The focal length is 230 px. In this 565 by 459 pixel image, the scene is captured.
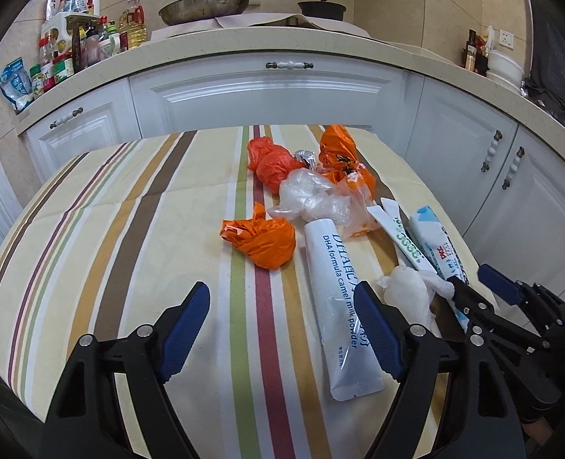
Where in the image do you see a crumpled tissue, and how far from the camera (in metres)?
(410, 294), 0.136 metres

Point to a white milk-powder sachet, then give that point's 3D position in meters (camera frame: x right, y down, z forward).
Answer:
(337, 302), at (0.036, 0.048, 0.141)

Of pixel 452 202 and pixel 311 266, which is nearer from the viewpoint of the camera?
pixel 311 266

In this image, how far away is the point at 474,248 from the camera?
0.47 m

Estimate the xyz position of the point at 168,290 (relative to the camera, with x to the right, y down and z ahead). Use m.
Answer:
(-0.095, 0.051, 0.166)

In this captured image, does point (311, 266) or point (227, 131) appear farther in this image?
point (227, 131)

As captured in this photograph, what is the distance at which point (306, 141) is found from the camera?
0.37 m

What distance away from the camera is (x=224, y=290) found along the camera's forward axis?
0.556 feet

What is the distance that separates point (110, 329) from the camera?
13.3 centimetres

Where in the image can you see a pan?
(205, 8)

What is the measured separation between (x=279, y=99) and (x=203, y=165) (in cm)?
33.8

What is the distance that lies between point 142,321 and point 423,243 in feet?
0.84

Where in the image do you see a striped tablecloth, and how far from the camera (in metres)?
[117, 217], 0.226 metres

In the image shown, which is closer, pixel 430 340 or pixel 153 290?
pixel 430 340

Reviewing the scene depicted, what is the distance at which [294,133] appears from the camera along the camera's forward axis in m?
0.39

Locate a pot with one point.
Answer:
(320, 8)

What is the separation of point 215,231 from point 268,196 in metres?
0.07

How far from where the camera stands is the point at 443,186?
55.6cm

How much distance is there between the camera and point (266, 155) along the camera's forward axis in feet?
0.84

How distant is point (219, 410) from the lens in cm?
10.6

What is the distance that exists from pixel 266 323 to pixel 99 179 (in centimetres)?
37.8

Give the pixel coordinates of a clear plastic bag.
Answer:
(307, 199)

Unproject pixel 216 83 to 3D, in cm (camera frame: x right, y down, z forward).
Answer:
(-15.7, -35.0, 44.4)
